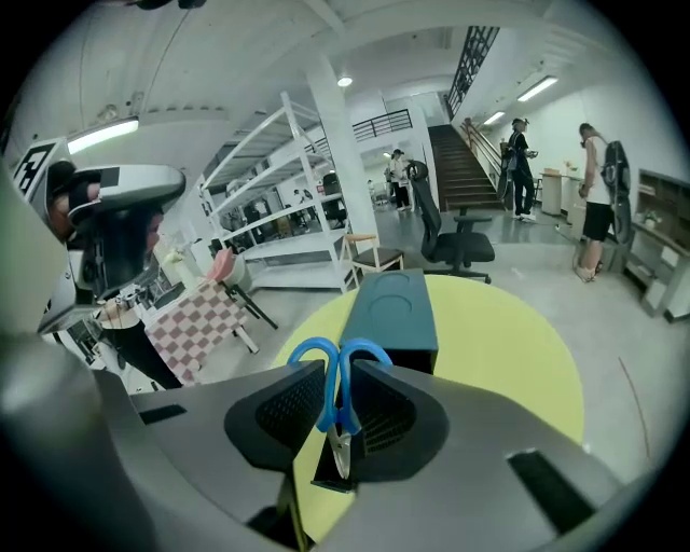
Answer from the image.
distance from camera to the spot at (333, 260): 1.50 metres
pixel of the container: (394, 306)
